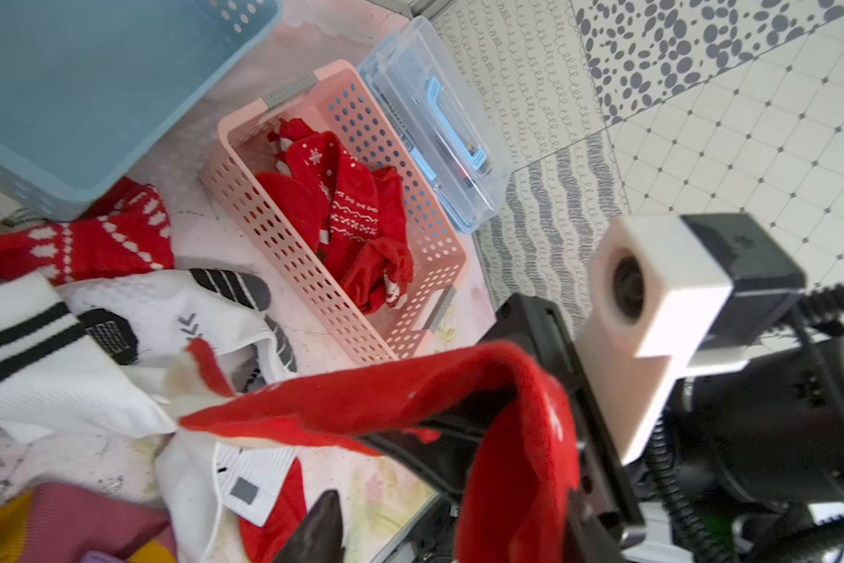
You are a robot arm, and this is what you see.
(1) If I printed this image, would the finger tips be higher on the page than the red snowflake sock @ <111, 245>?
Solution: no
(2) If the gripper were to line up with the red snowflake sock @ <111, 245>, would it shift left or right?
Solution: left
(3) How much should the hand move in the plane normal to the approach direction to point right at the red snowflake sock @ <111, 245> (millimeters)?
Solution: 266 to the left, 31 down
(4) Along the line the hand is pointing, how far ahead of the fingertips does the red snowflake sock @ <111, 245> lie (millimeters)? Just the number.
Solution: 235
